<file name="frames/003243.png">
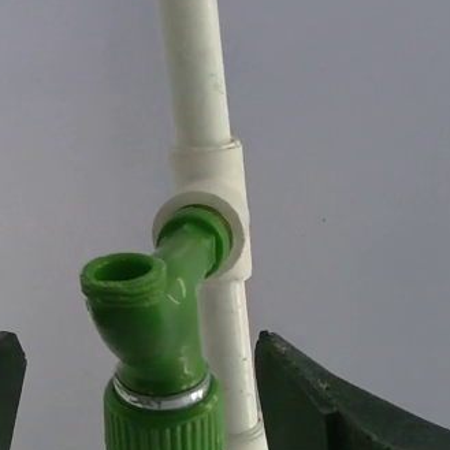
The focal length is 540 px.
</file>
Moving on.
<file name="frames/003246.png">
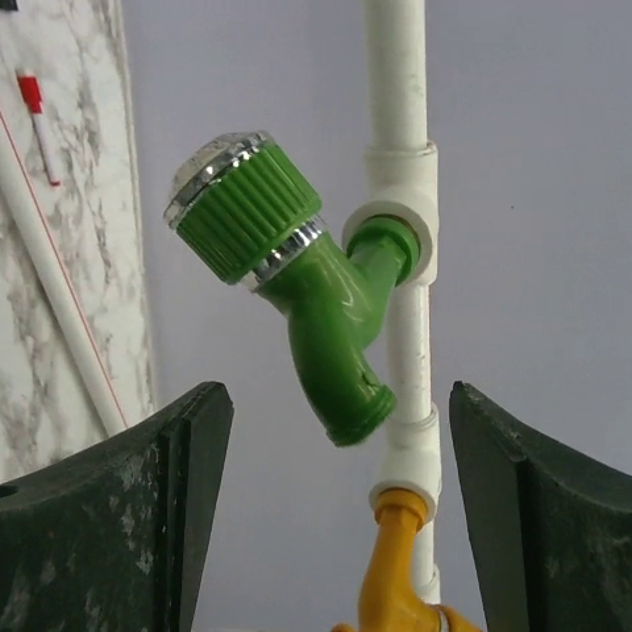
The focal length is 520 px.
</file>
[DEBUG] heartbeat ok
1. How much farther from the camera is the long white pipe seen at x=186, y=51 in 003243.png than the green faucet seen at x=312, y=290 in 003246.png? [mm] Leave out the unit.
79
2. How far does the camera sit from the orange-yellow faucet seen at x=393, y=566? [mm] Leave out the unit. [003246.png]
244
